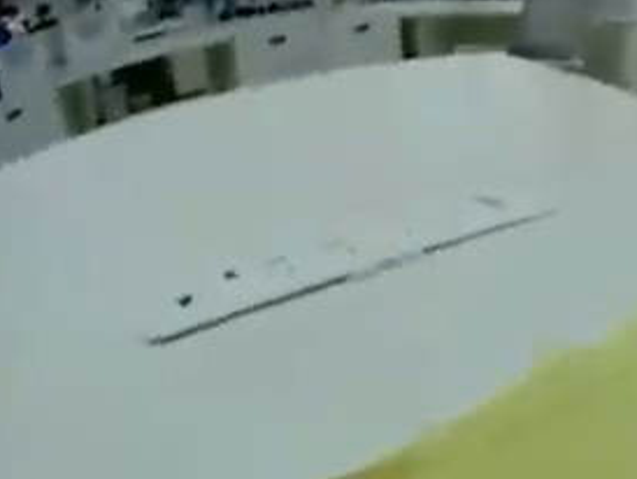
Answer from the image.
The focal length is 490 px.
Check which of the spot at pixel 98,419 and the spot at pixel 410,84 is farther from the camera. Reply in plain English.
The spot at pixel 410,84, by depth.
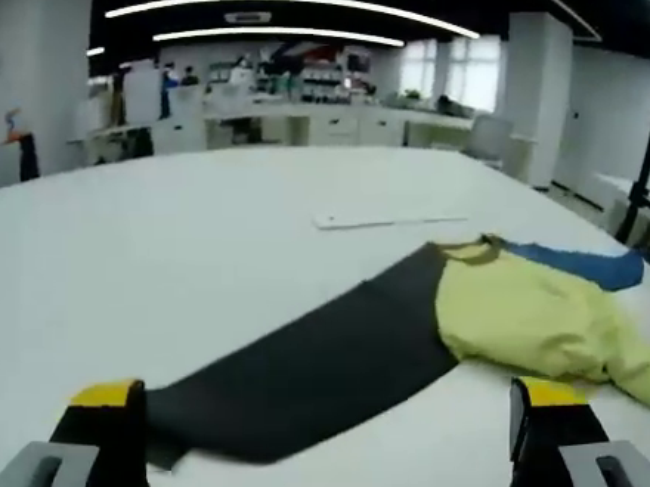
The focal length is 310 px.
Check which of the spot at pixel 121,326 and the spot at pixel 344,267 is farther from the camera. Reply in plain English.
The spot at pixel 344,267, by depth.
